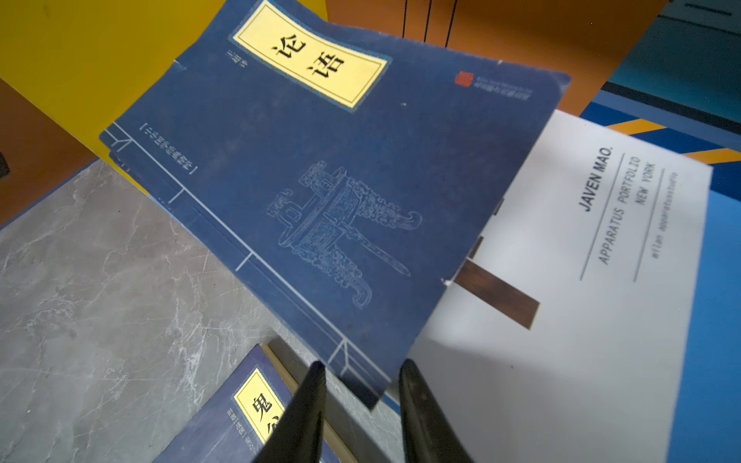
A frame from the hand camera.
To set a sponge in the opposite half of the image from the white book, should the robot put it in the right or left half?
left
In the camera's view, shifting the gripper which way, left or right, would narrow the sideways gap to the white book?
right
